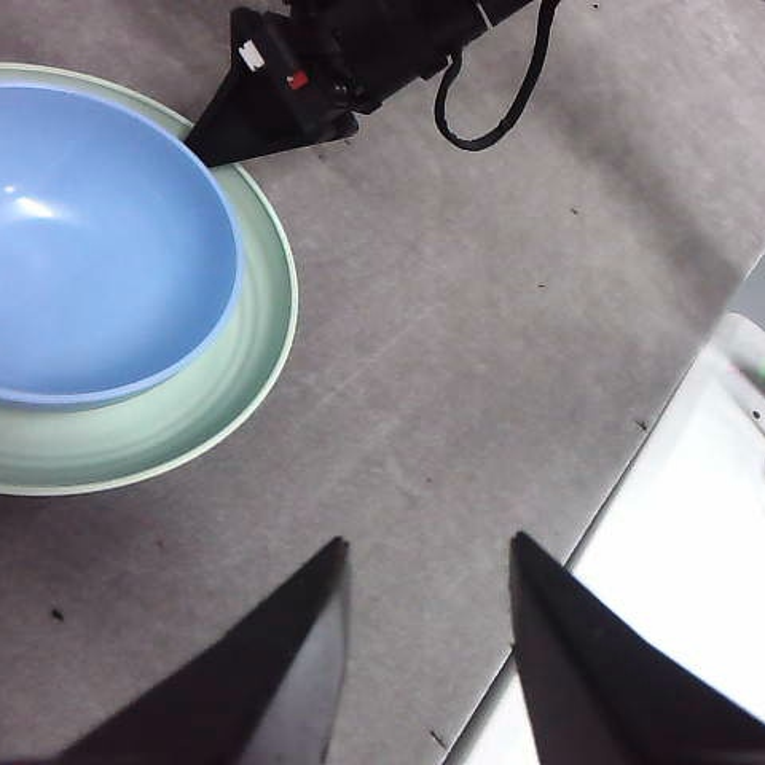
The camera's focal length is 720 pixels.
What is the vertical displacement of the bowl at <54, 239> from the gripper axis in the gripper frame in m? up 0.020
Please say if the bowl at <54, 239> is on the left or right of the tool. left
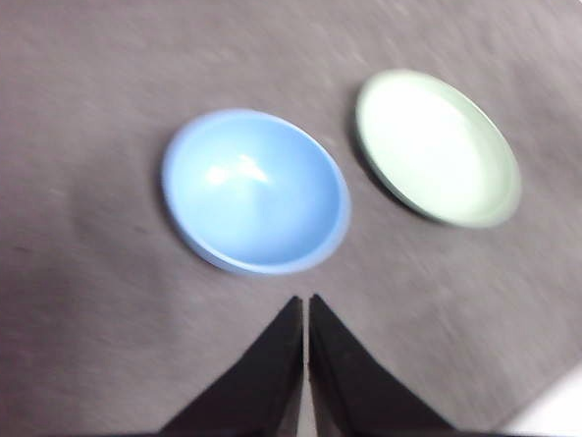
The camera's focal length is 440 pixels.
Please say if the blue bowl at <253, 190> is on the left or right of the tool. left
